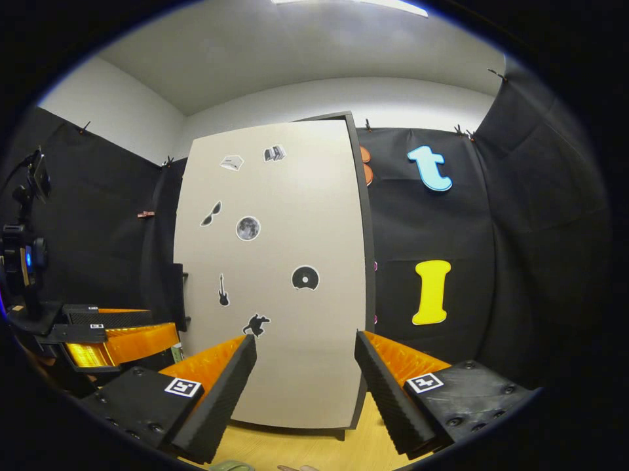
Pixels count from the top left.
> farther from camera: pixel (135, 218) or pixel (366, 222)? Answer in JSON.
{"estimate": "pixel (135, 218)"}
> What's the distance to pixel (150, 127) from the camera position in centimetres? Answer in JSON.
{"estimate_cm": 129.9}
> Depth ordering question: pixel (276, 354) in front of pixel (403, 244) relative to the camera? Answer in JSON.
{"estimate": true}
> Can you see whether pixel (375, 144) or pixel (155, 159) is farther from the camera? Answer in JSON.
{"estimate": "pixel (155, 159)"}
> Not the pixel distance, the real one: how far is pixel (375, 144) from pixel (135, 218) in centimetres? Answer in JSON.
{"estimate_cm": 144.7}
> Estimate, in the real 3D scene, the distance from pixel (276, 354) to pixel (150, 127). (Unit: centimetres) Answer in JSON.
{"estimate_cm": 232.1}
